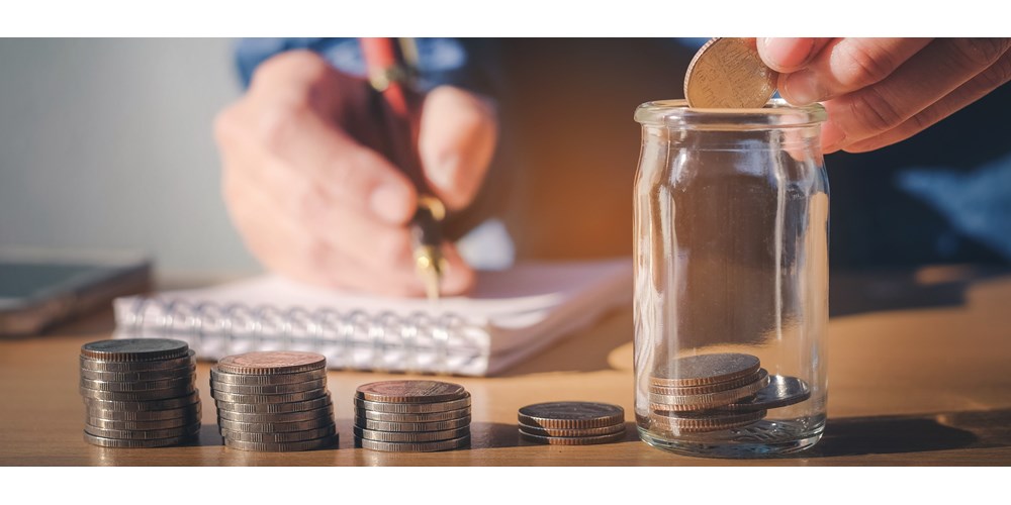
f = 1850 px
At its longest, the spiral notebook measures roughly 14.4 centimetres.
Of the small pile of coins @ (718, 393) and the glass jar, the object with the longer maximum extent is the glass jar.
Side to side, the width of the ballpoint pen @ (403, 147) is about 1.0 centimetres.
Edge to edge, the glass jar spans 4.3 centimetres.
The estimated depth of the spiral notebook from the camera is 49.5 centimetres.
